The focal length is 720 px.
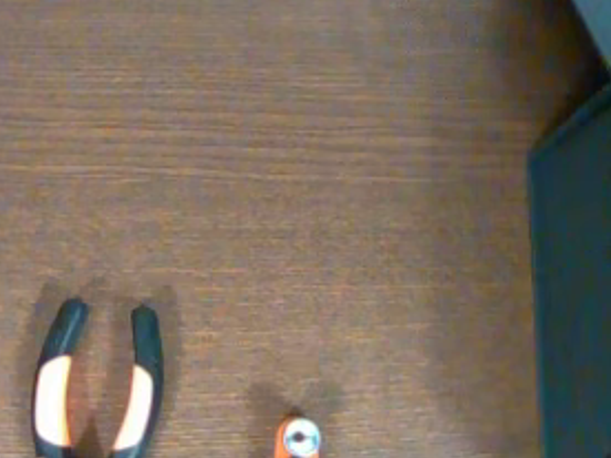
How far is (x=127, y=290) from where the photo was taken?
0.332 m

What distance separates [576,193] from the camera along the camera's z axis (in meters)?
0.329

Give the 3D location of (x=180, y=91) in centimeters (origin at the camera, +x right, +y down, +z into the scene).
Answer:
(-6.4, -6.9, 36.0)

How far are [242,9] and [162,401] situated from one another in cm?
20.3

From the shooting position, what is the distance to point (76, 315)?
12.30 inches

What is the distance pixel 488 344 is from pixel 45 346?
0.204 metres

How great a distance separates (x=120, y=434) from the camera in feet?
0.983

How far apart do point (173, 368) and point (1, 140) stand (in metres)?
0.140

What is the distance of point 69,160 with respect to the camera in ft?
1.130

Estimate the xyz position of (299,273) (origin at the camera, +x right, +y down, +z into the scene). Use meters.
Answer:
(-0.003, 0.021, 0.344)

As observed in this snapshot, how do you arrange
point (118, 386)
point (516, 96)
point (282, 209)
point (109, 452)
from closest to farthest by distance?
point (109, 452)
point (118, 386)
point (282, 209)
point (516, 96)

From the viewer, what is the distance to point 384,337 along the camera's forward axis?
34.1cm

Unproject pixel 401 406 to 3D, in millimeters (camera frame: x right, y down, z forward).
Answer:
(44, 82, 335)

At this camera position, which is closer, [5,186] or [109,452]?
[109,452]

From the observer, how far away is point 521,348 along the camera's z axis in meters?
0.348

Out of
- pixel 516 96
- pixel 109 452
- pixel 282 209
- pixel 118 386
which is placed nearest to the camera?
pixel 109 452

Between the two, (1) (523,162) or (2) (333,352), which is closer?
(2) (333,352)

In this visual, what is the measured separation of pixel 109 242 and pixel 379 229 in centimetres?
13.0

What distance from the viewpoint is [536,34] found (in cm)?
39.2

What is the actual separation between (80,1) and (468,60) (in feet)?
0.668

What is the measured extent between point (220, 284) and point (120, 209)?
0.060 m

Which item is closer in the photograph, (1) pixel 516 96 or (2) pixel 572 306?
(2) pixel 572 306

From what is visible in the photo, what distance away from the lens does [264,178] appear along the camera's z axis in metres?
0.354
